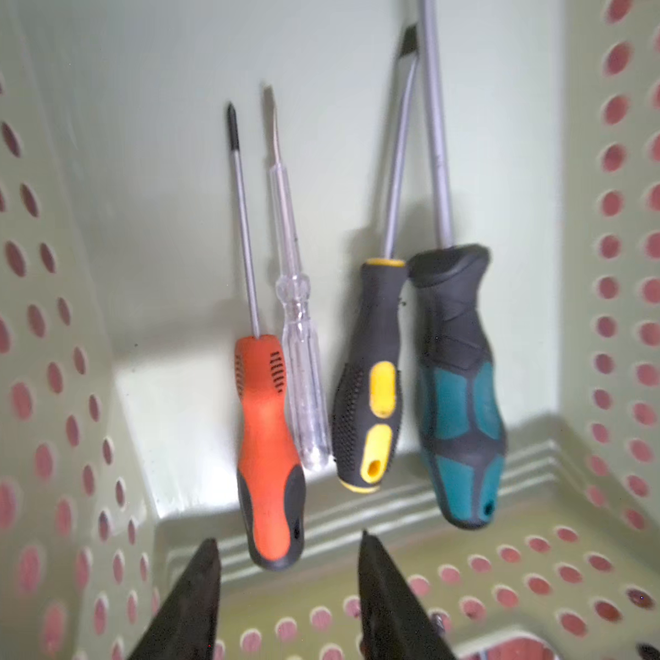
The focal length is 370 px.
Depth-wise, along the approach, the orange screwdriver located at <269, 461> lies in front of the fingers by 3.9 centimetres.
